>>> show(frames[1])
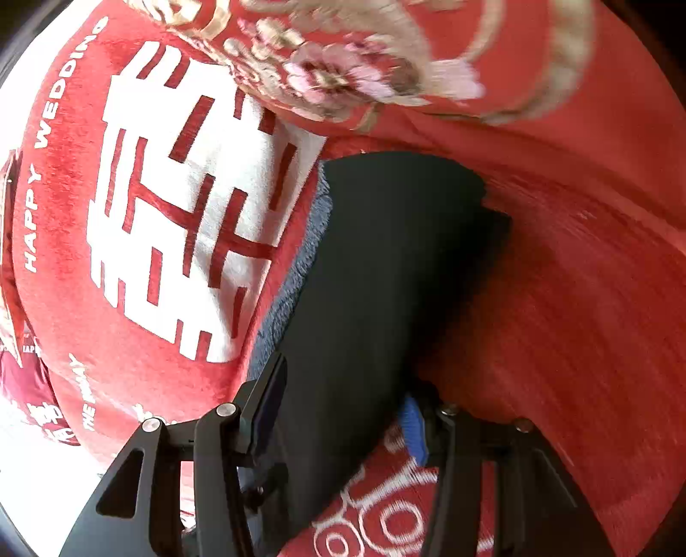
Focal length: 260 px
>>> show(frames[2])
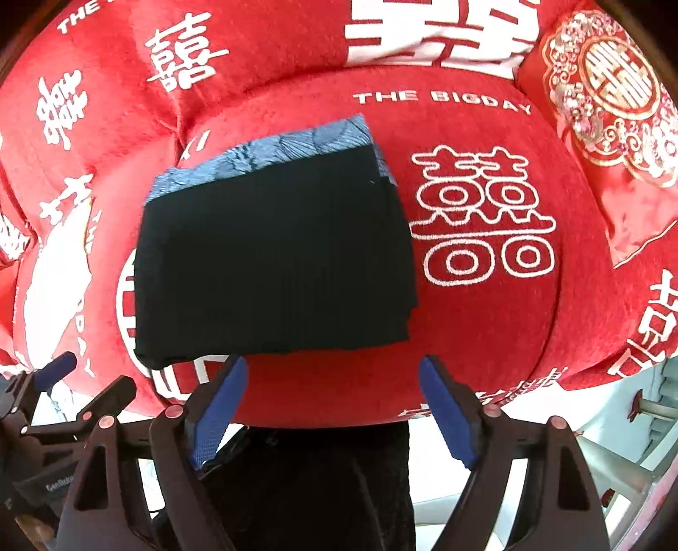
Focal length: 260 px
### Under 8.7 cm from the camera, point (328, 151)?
No.

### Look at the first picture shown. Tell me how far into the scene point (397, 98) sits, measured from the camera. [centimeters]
6.6 cm.

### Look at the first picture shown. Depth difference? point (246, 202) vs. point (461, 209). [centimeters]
15.5 cm.

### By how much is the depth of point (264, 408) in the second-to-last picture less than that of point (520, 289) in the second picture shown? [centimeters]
14.1 cm.

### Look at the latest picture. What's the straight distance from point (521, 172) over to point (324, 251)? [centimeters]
27.8 cm.

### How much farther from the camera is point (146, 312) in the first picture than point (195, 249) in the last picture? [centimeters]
5.9 cm.

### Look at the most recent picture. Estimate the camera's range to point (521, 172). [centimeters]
24.1 cm.

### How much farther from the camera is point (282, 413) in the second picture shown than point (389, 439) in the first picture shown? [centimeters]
16.4 cm.

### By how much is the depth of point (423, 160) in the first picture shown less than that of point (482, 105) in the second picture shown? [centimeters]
18.2 cm.

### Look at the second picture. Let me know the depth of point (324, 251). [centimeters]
19.0 cm.

